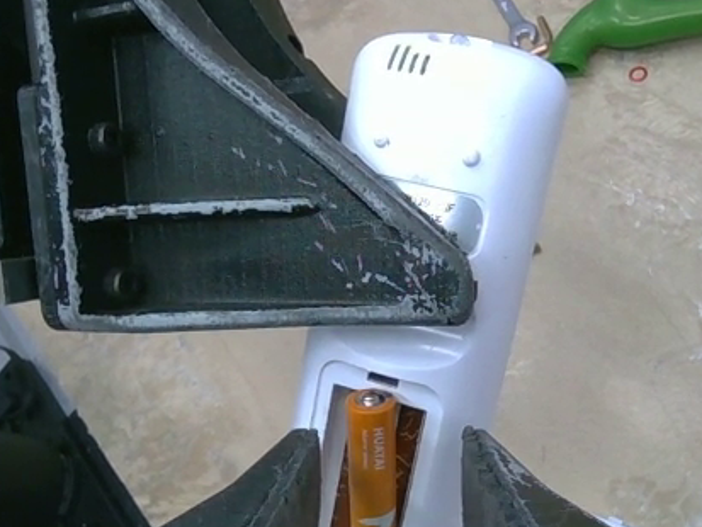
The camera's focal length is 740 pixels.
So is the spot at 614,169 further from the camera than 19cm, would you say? yes
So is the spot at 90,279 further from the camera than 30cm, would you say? no
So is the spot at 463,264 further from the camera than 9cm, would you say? yes
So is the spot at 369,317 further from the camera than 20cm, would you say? no
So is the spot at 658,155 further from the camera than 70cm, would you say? no
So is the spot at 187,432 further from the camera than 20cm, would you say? yes
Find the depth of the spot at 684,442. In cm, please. 29.5cm
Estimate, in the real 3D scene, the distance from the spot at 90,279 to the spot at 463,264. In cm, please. 7.5cm
